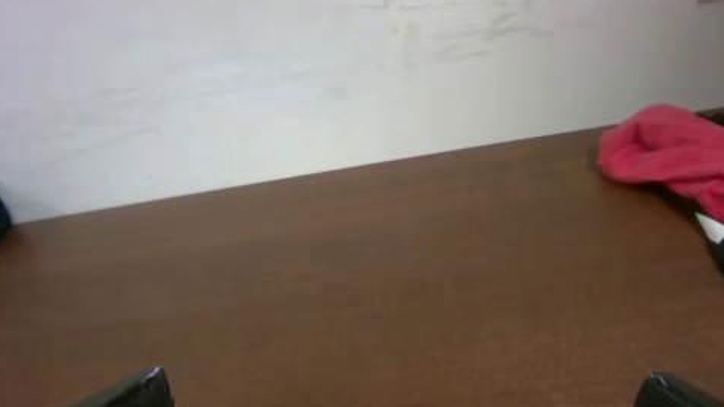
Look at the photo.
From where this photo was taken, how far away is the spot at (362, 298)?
15.8 inches

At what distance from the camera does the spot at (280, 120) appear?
24.6 inches

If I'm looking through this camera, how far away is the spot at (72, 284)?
20.8 inches

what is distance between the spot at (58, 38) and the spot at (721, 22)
29.9 inches

